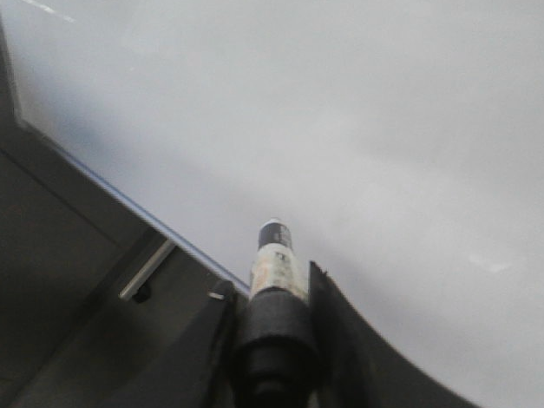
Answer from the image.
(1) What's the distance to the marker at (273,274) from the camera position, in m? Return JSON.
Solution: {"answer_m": 0.114}
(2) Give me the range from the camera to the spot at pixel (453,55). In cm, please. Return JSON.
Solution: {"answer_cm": 24.2}
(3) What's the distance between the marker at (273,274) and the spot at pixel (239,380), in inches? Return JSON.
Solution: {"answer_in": 1.8}
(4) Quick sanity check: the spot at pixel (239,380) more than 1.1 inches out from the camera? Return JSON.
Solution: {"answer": true}
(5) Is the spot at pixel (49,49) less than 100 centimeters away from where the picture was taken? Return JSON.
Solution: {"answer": true}
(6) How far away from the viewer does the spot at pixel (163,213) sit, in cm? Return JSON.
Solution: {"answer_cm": 53.1}
